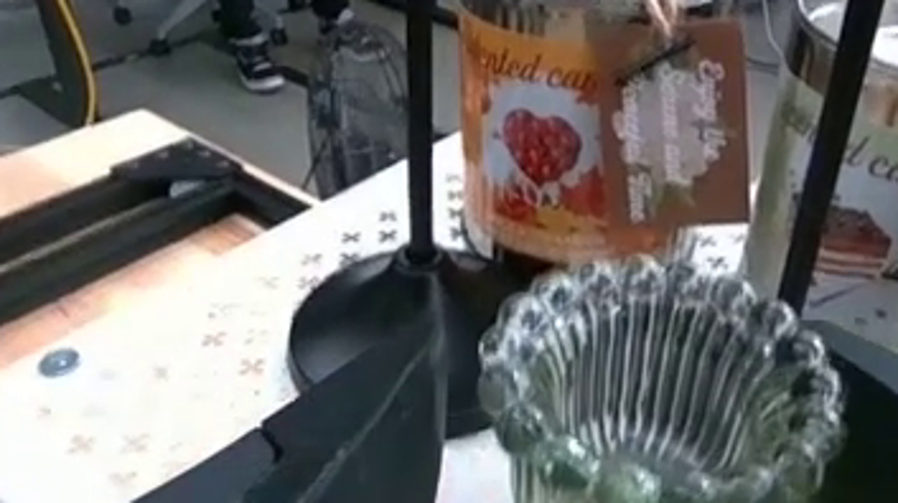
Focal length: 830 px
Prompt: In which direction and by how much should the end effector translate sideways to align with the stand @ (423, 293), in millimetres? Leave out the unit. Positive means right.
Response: -44

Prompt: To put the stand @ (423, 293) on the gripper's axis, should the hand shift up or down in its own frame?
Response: down

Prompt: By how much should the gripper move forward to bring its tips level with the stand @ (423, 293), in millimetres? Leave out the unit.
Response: 89

